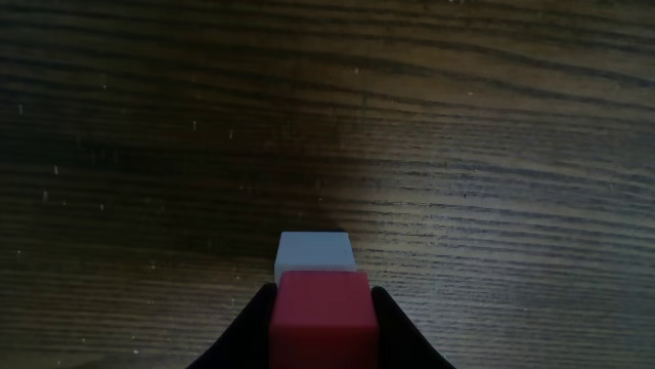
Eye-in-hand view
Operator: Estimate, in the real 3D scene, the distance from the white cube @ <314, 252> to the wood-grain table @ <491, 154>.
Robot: 7.5 cm
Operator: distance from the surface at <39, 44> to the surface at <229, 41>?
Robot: 6.3 cm
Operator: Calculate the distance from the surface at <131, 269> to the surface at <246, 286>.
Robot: 4.5 cm
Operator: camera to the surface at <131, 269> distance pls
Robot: 13.0 cm
